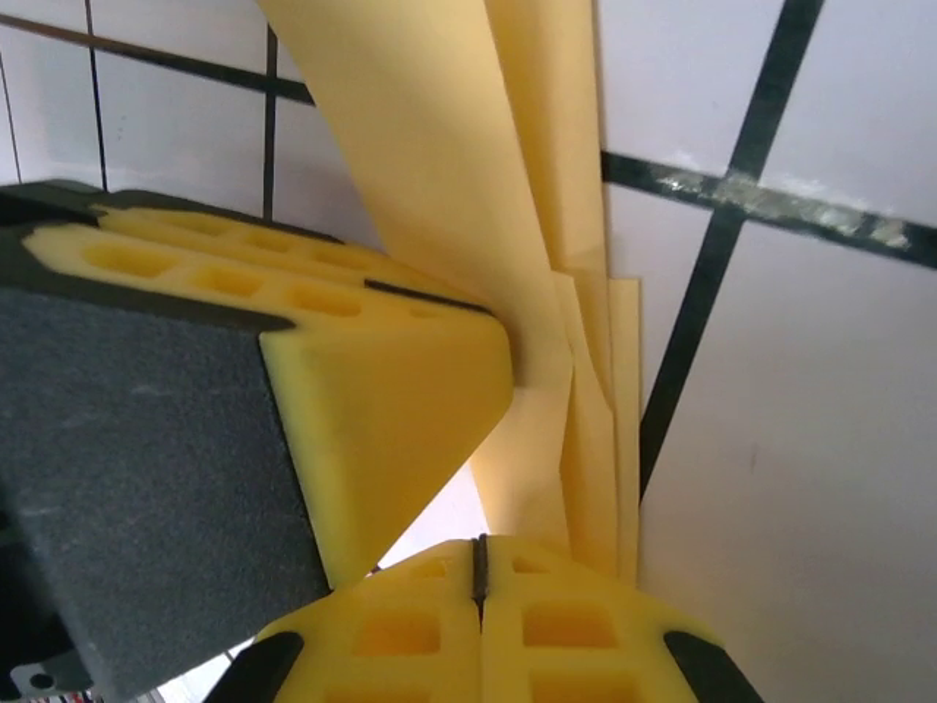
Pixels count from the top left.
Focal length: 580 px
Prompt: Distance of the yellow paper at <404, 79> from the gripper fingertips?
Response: around 78 millimeters

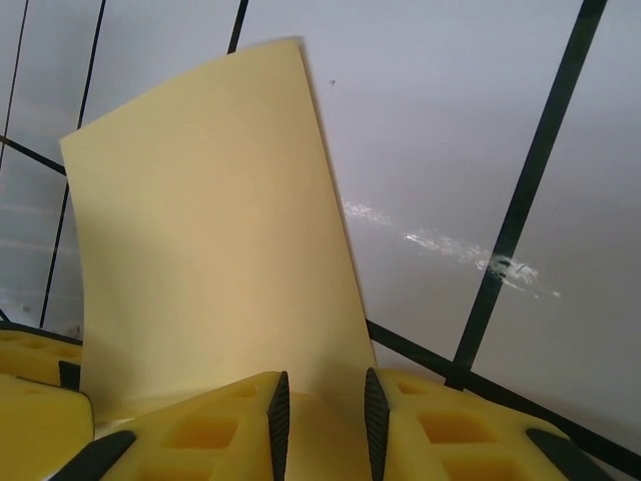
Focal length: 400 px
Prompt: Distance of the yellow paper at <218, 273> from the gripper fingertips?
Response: around 53 millimeters

